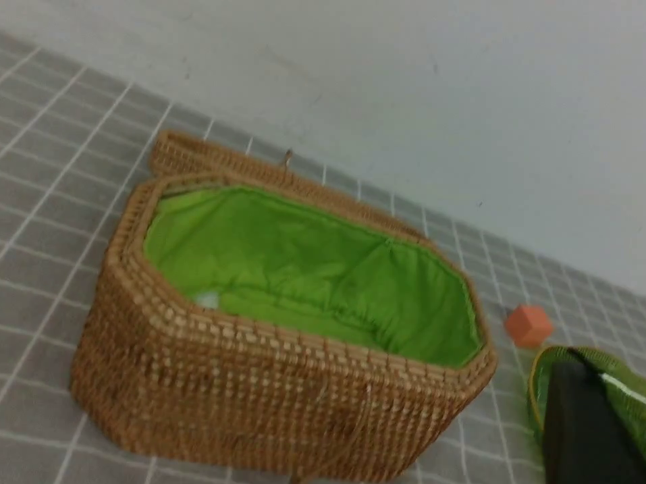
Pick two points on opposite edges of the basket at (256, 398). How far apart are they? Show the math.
Real size ≈ 27.0 cm
Edges: (97, 280), (496, 356)
Apparent size = √((496 − 97)² + (356 − 280)²) = 406 px
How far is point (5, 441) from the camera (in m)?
0.358
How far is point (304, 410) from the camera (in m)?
0.380
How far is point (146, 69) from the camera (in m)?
0.715
